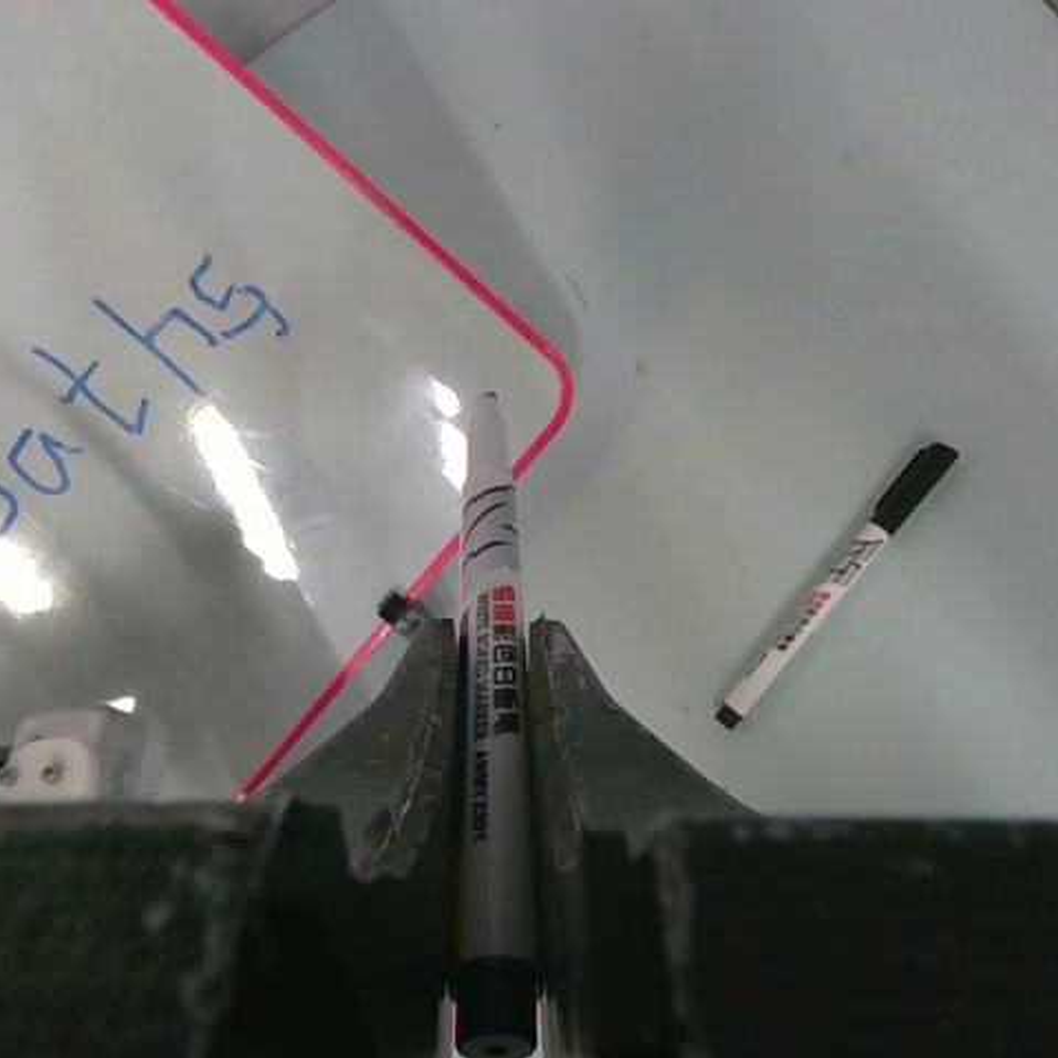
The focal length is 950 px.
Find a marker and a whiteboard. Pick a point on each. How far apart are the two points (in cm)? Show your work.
Marker: pixel (933, 458), depth ≈ 37.4 cm
Whiteboard: pixel (9, 458), depth ≈ 39.0 cm
Gap across the image ≈ 37.4 cm
Depth gap = 39.0 - 37.4 = 1.6 cm
Straight-line distance = √(gap across the image² + depth gap²) = √(37.4² + 1.6²) = 37.4 cm
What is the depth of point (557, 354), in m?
0.43
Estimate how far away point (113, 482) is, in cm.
40.0
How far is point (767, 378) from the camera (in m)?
0.42
